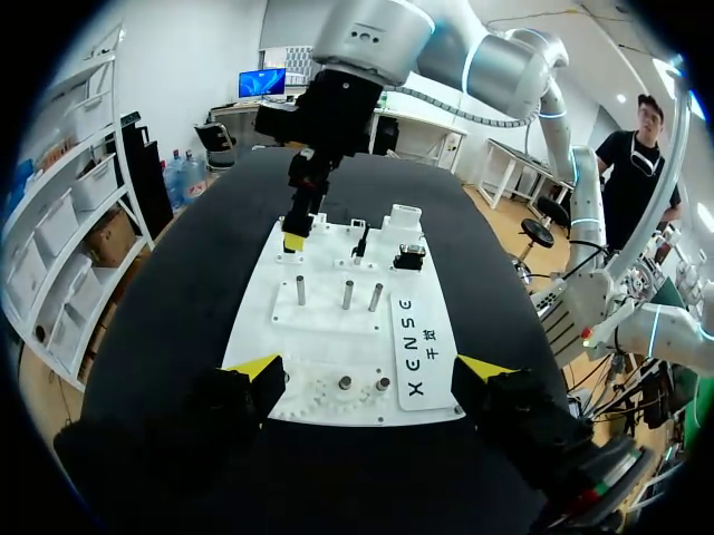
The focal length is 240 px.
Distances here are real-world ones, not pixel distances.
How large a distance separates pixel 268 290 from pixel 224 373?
20.7 cm

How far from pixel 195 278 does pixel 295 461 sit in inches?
10.34

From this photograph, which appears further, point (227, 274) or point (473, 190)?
point (473, 190)

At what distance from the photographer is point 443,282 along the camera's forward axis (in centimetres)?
33.1

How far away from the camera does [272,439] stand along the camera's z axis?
0.16 meters

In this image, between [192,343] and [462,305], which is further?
[462,305]

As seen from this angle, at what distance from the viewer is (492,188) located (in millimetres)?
2678

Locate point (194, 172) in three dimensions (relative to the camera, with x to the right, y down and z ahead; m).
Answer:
(-1.344, -0.781, 1.334)

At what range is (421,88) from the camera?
1918 millimetres

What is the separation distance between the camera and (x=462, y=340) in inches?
10.31

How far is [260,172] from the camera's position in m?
0.53

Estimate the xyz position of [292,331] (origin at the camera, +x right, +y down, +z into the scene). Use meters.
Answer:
(-0.079, 0.062, 0.233)

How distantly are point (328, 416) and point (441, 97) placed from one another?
2.85 meters

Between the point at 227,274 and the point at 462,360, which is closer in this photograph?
the point at 462,360

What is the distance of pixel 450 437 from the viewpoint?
177 mm

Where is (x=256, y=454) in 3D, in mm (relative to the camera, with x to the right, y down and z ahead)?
(-97, 158, 141)

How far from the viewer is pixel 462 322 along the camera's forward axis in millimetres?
283

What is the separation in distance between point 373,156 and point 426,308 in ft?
2.02

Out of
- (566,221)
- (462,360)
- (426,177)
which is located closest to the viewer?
(462,360)

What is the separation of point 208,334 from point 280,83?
2.96m

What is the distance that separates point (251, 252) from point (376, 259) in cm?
18.6

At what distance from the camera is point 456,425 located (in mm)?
187

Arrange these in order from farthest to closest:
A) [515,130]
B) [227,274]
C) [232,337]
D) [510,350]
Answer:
[515,130] > [227,274] > [510,350] > [232,337]
